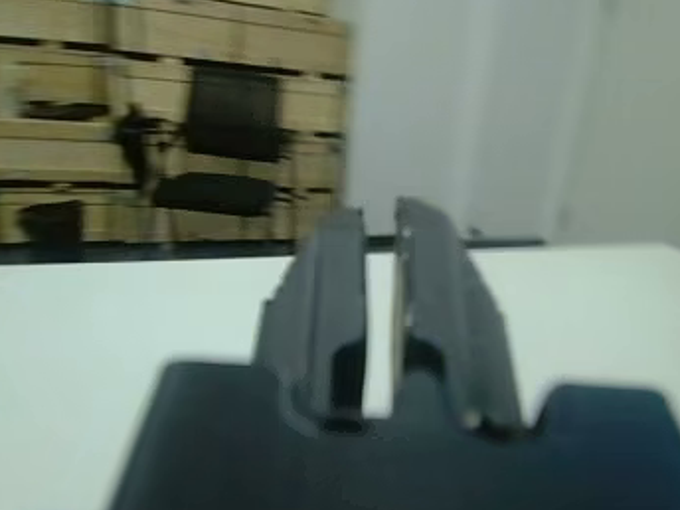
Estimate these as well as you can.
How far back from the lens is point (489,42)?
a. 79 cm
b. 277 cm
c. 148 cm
b. 277 cm
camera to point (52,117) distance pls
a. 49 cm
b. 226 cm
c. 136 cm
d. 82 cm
b. 226 cm
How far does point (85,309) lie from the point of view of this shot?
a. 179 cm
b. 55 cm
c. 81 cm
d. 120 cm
b. 55 cm
